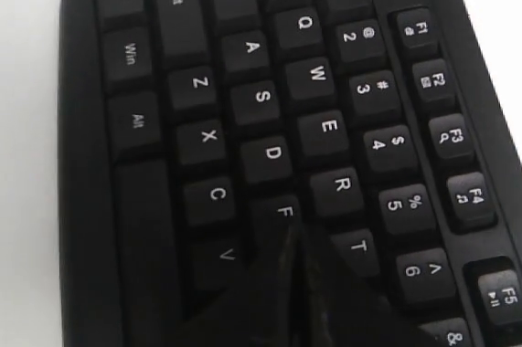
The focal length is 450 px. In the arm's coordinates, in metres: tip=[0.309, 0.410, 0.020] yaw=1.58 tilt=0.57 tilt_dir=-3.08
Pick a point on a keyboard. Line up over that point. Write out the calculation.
Keyboard: pixel (275, 91)
Going straight down, the gripper lands at: (297, 280)
Gap right in the picture ≈ -0.007 m
Gap up in the picture ≈ 0.059 m
Picture right, in the arm's axes = (cos(yaw), sin(yaw)) = (cos(1.58), sin(1.58)) = (-0.009, 1.000)
Picture up, in the arm's axes = (-sin(yaw), cos(yaw)) = (-1.000, -0.009)
Move = gap right * picture right + gap up * picture up = -0.007 * (-0.009, 1.000) + 0.059 * (-1.000, -0.009) = (-0.059, -0.008) m
Goal = tip + move = (0.309, 0.410) + (-0.059, -0.008) = (0.250, 0.402) m
Distance to move = sqrt((-0.059)^2 + (-0.008)^2) = 0.060 m
Already lined up (within 0.02 m)? 0.060 >= 0.02, so no
